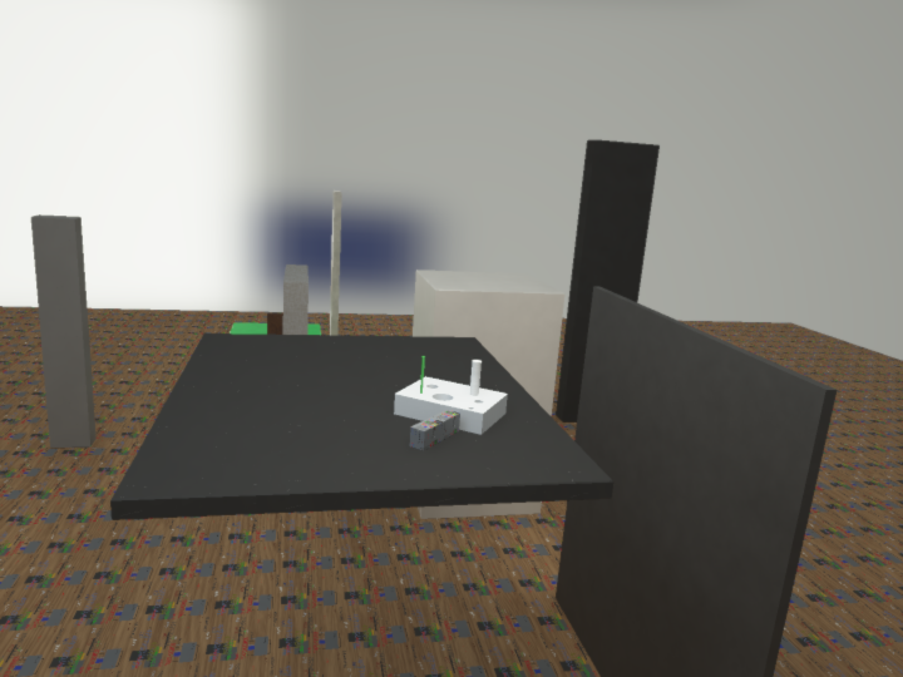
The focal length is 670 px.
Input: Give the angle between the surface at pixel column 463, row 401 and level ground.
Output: 1 degree
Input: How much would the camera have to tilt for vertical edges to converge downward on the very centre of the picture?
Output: 76 degrees
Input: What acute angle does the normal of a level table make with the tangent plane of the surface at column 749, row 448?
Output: 0 degrees
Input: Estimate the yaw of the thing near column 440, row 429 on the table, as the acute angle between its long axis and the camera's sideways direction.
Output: 58 degrees
